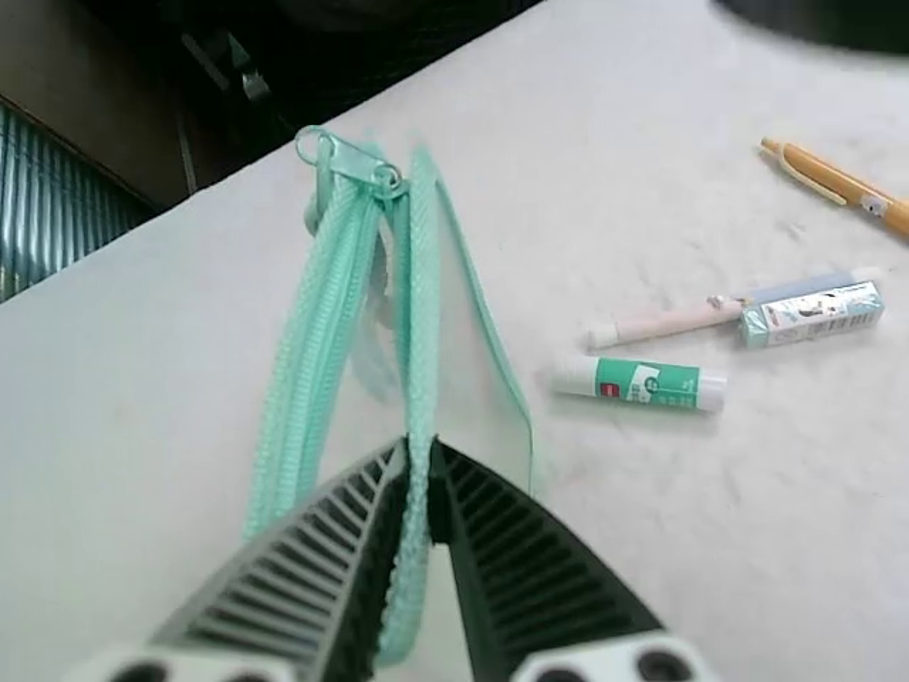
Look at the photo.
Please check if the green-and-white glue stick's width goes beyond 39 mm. No.
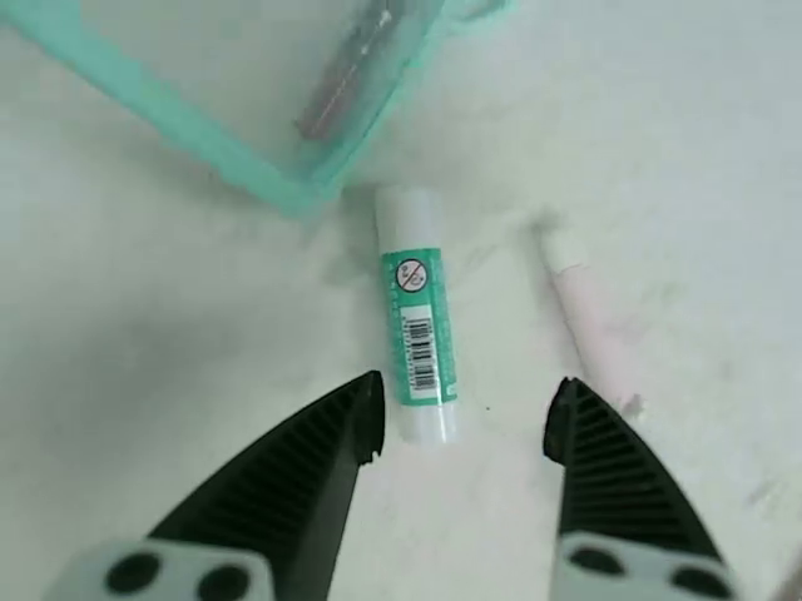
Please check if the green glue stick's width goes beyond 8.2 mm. Yes.
